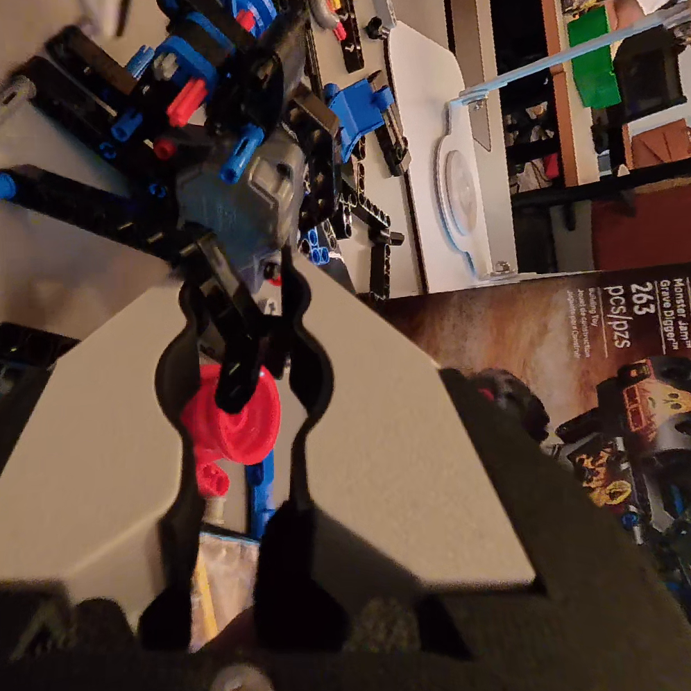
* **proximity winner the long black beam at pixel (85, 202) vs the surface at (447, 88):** The long black beam at pixel (85, 202).
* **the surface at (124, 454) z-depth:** 74 mm.
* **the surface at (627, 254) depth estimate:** 1416 mm.
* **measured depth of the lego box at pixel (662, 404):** 260 mm.
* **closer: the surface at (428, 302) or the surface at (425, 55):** The surface at (428, 302).
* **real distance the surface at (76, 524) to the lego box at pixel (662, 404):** 251 mm.
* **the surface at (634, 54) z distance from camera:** 2476 mm.
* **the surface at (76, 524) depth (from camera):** 65 mm.
